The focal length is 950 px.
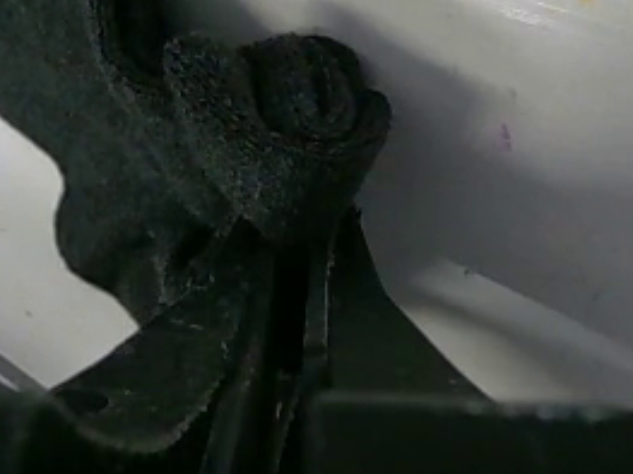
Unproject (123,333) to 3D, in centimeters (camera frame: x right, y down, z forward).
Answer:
(-5.2, 2.5, 26.3)

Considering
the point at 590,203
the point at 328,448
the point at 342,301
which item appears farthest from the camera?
the point at 590,203

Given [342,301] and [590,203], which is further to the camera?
[590,203]

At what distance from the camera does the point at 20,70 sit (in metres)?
0.189

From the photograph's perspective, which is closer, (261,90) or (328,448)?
(328,448)

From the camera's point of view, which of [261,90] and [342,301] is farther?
[261,90]

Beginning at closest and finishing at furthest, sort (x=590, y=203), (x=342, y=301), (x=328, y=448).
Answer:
(x=328, y=448) → (x=342, y=301) → (x=590, y=203)

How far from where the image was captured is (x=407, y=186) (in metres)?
0.145

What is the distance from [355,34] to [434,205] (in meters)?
0.029

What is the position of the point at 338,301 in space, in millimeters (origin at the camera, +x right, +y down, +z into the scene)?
(2, 7, 102)

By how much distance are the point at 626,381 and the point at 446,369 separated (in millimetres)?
65

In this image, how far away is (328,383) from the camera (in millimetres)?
81

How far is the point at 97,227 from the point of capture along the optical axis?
7.93 inches

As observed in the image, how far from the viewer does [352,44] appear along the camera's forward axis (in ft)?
0.434

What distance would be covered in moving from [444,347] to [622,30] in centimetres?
7.7

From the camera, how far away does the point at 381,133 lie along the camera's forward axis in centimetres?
12.7

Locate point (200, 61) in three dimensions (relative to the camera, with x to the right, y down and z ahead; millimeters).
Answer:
(-16, -25, 131)

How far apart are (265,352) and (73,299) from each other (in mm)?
195

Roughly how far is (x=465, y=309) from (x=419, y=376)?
7.4 cm

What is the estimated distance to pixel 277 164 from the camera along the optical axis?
125mm

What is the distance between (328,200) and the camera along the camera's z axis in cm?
12.7

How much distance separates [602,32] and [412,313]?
7.3cm

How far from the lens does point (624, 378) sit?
140mm
